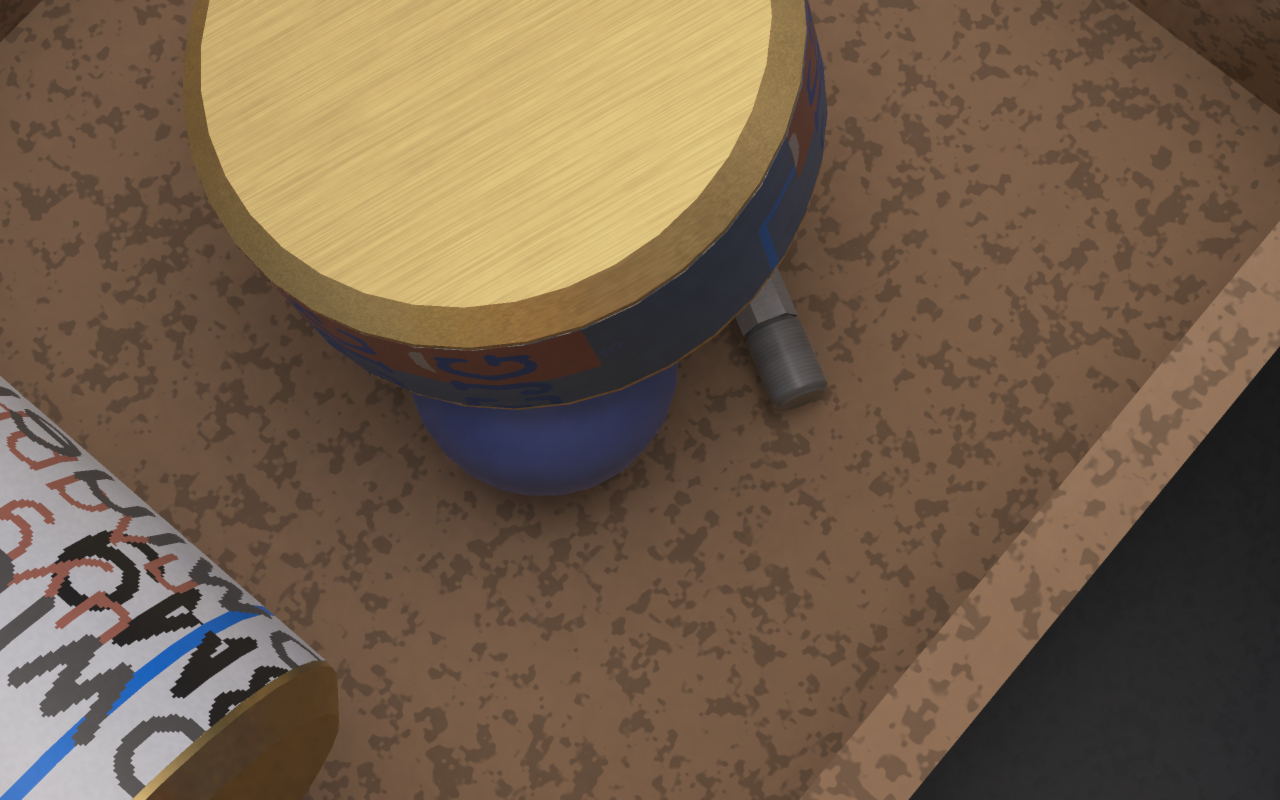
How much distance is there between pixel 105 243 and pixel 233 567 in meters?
0.058

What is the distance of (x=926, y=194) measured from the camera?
0.381 meters

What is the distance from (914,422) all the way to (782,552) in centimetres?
3.0

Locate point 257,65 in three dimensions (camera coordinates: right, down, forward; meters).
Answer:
(-0.051, -0.044, 0.313)

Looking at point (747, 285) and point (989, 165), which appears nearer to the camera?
point (747, 285)

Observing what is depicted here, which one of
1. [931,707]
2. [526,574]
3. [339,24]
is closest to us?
[931,707]

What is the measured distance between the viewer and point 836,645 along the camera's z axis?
14.25 inches

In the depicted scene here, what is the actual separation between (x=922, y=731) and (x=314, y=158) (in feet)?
0.352

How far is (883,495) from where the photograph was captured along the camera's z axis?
0.368 metres

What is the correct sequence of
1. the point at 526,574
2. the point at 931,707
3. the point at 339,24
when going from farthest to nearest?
the point at 526,574, the point at 339,24, the point at 931,707

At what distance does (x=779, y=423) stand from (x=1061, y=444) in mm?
44

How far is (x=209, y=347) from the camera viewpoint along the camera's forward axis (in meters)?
0.375

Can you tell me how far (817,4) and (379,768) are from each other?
14.3cm

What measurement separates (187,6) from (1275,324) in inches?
7.42

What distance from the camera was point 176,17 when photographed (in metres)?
0.390

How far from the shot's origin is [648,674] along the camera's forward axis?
0.361m

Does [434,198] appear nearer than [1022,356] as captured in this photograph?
Yes

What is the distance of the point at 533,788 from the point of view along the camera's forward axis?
356 mm

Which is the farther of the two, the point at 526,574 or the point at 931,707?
the point at 526,574

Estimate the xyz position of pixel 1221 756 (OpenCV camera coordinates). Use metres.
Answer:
(0.089, 0.055, 0.362)

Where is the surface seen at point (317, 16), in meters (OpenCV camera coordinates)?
(-0.043, -0.051, 0.314)

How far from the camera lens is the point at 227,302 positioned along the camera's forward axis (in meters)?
0.377

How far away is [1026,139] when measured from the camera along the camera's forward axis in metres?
0.383
